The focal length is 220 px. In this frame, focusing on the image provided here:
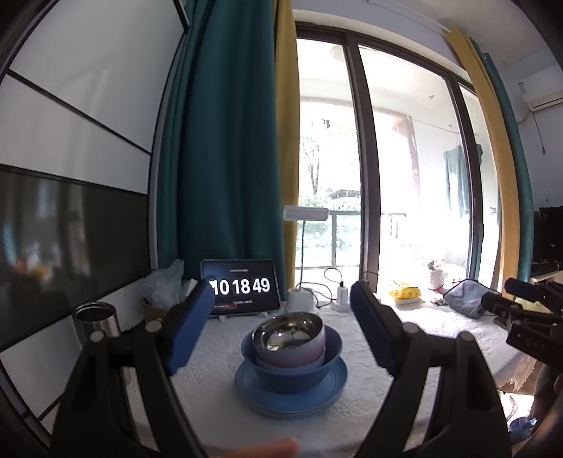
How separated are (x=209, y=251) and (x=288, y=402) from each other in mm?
548

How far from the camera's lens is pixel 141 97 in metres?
0.439

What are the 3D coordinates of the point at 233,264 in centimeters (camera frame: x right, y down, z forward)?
(-15.0, 11.9, 67.7)

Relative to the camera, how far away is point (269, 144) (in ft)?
2.132

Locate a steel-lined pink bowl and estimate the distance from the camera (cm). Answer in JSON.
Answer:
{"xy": [290, 338], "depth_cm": 32.1}

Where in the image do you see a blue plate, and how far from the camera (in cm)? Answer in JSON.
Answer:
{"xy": [327, 391], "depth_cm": 26.4}

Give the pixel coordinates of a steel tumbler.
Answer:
[97, 319]

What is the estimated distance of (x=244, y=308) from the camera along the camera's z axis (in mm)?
623

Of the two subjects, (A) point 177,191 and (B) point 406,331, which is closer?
(B) point 406,331

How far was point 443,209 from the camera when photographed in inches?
68.47

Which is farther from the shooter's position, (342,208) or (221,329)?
(342,208)

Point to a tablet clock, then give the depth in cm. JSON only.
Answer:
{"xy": [241, 287], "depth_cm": 65.2}

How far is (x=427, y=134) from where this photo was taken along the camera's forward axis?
1695 millimetres

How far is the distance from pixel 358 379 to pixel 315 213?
49.3 cm

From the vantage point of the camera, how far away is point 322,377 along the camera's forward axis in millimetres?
259

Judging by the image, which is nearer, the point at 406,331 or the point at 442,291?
the point at 406,331

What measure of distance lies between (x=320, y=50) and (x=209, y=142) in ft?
2.862

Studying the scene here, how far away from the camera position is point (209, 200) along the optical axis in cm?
67.8

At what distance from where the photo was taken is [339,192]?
0.978m

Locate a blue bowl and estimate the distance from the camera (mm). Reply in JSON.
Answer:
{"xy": [299, 373], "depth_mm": 236}

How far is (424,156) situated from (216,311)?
2243 millimetres

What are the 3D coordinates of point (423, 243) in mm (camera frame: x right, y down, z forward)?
(1549, 177, 1945)
